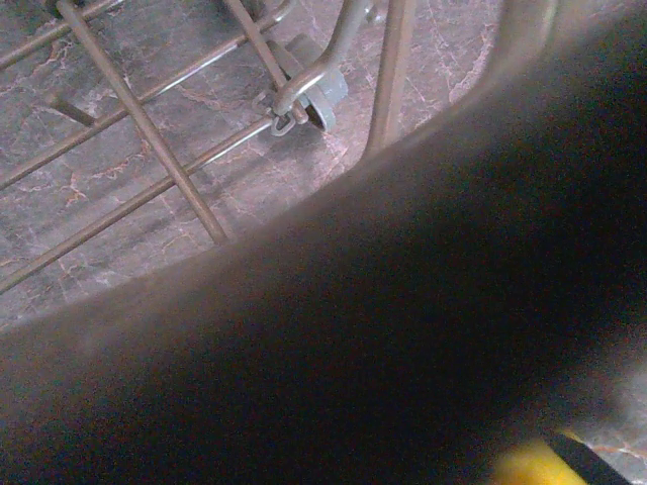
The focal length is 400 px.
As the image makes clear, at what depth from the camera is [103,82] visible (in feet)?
0.490

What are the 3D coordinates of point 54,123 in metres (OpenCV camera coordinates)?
(-0.103, -0.044, 0.148)

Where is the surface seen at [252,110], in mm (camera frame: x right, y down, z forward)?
(-30, -51, 157)

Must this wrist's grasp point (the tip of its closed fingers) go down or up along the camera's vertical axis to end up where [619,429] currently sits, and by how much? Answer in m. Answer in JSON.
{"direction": "down", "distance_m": 0.054}

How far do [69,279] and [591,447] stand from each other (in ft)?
0.785

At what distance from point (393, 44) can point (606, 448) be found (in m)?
0.207

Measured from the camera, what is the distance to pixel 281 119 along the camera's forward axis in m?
0.157

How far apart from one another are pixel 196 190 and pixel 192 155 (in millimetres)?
14

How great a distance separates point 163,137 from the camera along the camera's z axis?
0.153 metres

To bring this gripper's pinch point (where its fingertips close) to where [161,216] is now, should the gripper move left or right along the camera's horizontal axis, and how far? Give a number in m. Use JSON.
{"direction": "left", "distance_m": 0.065}

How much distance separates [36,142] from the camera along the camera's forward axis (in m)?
0.147

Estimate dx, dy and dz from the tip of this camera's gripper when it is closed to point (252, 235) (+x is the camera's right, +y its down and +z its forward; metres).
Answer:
(-0.030, -0.036, 0.065)

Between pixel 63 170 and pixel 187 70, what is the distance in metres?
0.061

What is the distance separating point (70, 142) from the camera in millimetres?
149

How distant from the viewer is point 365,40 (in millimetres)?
162

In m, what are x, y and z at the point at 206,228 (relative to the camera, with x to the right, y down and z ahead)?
(-0.048, -0.004, 0.156)

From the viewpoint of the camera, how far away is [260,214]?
15.9 cm

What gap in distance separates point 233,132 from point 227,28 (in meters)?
0.041

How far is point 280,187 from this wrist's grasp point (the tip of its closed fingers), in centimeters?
8.9

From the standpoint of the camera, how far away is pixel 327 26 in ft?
0.522

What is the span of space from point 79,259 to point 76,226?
12 mm

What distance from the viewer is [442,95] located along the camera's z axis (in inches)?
6.56
